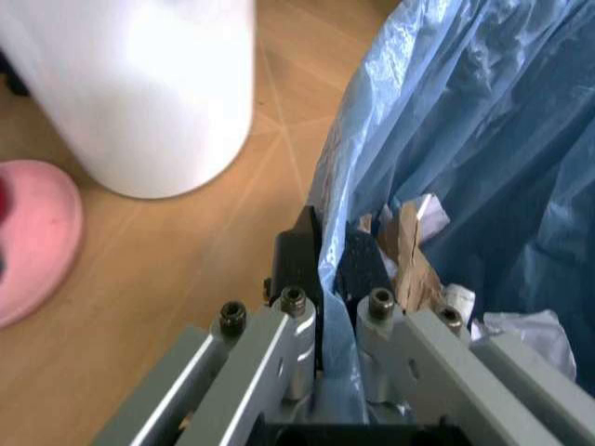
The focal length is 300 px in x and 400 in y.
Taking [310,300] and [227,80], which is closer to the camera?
[310,300]

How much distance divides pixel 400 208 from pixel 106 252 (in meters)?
0.46

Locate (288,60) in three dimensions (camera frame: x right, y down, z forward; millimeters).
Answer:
(-19, -280, 685)

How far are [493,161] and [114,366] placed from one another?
1.576ft

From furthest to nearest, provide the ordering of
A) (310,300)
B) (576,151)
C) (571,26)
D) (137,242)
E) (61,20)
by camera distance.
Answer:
(137,242), (61,20), (576,151), (571,26), (310,300)

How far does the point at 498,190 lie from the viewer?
0.20m

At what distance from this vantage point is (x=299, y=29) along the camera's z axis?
28.71 inches

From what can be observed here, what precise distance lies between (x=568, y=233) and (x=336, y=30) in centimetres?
66.8

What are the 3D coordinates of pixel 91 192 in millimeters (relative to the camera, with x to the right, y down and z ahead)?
(-354, -41, 512)

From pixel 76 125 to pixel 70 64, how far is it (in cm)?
10.2

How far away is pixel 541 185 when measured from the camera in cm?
18.7

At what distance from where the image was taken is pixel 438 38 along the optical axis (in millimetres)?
125

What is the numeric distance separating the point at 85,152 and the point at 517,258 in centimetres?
56.4

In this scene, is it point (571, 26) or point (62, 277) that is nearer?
point (571, 26)

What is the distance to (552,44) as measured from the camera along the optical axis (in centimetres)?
15.2

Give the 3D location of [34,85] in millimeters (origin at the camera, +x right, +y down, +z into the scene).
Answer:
(-349, -139, 396)

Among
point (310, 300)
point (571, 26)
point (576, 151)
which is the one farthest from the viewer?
point (576, 151)

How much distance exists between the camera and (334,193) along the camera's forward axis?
0.315 feet

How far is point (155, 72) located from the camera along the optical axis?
0.36 metres

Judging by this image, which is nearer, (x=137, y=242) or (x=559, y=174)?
(x=559, y=174)

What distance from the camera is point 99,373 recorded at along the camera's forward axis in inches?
16.33

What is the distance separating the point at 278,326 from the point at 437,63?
131 millimetres

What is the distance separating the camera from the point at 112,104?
0.38 meters
